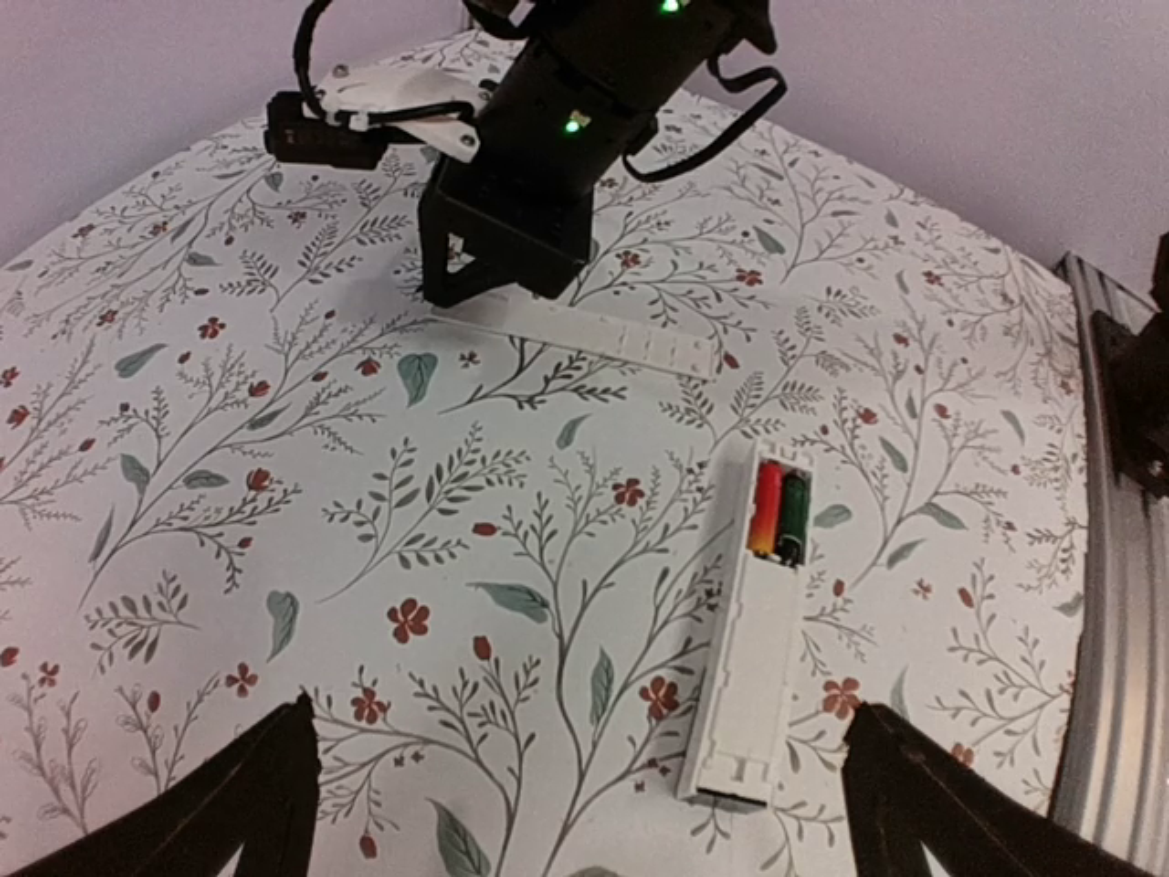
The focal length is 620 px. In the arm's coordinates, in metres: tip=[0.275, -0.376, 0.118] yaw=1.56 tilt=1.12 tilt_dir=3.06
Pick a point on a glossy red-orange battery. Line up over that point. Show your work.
Glossy red-orange battery: pixel (769, 483)
Where the gripper would land: (538, 798)
Error right in the picture ≈ 0.089 m
Error up in the picture ≈ 0.118 m
Picture right, in the arm's axes = (cos(yaw), sin(yaw)) = (cos(1.56), sin(1.56)) = (0.011, 1.000)
Picture up, in the arm's axes = (-sin(yaw), cos(yaw)) = (-1.000, 0.011)
Move = error right × picture right + error up × picture up = 0.089 × (0.011, 1.000) + 0.118 × (-1.000, 0.011) = (-0.117, 0.090) m
New position = tip + move = (0.275, -0.376) + (-0.117, 0.090) = (0.158, -0.286) m
Distance to move = √((-0.117)² + 0.090²) = 0.148 m
Lined up already (within 0.02 m)? 0.148 ≥ 0.02, so no
